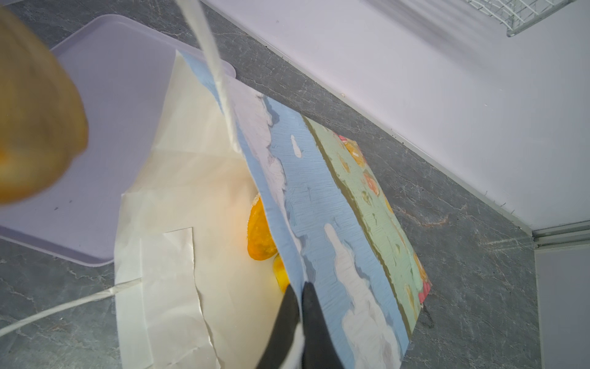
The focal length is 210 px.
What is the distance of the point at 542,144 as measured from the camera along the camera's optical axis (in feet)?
1.264

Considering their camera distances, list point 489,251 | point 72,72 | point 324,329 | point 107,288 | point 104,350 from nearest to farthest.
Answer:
1. point 324,329
2. point 104,350
3. point 107,288
4. point 72,72
5. point 489,251

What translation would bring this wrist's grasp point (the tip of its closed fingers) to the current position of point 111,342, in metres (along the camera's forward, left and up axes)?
(0.136, 0.207, -0.122)

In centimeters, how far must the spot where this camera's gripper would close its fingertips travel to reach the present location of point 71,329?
29.9

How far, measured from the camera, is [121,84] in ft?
1.159

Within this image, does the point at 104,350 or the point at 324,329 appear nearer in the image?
the point at 324,329

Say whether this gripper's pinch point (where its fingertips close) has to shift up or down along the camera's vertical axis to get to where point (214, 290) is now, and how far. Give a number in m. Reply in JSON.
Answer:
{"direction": "down", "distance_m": 0.061}

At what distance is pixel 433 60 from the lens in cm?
38.3

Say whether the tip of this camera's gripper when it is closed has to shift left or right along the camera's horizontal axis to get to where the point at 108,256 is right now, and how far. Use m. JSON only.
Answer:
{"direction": "left", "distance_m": 0.234}

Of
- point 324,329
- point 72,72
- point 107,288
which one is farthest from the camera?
point 72,72

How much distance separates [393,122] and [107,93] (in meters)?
0.561

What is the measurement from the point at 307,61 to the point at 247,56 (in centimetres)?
14.0

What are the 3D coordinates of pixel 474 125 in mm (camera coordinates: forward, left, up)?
(419, -357, 99)

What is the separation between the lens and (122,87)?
13.81 inches

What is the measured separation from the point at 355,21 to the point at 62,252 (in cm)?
55.9

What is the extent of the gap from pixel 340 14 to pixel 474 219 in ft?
1.596

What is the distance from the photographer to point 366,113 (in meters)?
0.495

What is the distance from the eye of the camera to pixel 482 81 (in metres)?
0.368

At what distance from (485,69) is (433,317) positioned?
40.2 centimetres

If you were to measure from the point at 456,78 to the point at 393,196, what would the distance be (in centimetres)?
23.2

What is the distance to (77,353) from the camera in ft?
0.724

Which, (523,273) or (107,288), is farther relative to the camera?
(523,273)

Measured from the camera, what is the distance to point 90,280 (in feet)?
0.806

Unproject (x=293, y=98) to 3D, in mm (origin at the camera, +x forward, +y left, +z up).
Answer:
(447, 10, 159)

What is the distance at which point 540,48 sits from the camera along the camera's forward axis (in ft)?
1.019

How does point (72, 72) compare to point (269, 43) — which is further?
point (269, 43)

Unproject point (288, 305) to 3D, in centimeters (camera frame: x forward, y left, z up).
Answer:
(7.5, 0.3, -4.3)
